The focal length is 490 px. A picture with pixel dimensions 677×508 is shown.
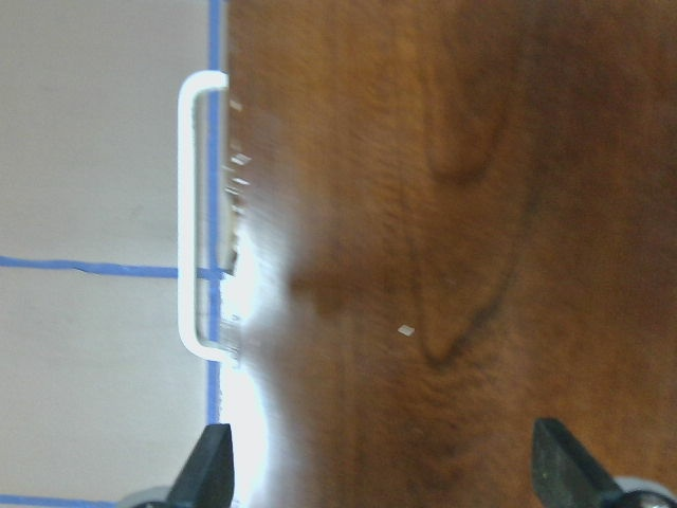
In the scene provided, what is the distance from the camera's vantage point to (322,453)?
249 millimetres

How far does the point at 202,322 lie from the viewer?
1.500 ft

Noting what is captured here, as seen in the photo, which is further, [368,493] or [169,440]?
[169,440]

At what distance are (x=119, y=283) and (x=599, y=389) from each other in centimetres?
39.5

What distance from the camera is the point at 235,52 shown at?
222 millimetres

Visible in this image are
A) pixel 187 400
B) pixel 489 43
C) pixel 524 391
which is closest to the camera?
pixel 489 43

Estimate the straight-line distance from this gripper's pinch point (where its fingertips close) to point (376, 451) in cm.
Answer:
9.8

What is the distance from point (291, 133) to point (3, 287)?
0.376 metres

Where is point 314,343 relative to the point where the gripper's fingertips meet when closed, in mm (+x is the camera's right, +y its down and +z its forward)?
(-26, -15, 80)

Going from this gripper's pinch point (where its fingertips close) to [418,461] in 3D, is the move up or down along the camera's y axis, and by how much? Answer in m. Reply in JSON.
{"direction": "down", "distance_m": 0.047}

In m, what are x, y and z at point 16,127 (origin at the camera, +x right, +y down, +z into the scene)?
(-0.287, -0.114, 0.432)

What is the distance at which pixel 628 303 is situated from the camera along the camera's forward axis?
0.786 ft

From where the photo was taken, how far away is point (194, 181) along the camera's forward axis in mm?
439

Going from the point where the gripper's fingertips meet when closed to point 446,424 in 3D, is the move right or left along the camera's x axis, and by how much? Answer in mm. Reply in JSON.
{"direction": "right", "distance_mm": 41}

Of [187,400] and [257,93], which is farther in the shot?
[187,400]

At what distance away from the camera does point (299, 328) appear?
23.9 centimetres

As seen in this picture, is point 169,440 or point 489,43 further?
point 169,440

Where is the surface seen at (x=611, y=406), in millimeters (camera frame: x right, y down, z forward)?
(136, 76, 247)

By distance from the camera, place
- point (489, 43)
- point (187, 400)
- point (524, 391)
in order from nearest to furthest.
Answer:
1. point (489, 43)
2. point (524, 391)
3. point (187, 400)

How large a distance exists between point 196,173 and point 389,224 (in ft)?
0.863

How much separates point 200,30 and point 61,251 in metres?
0.234

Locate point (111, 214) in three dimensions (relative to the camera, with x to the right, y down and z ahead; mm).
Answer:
(-208, -38, 443)

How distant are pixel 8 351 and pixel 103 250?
0.136m

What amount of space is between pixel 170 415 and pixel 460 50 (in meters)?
0.411

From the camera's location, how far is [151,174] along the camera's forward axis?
17.26 inches

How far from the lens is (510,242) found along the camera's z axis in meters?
0.235

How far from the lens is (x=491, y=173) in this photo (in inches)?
9.08
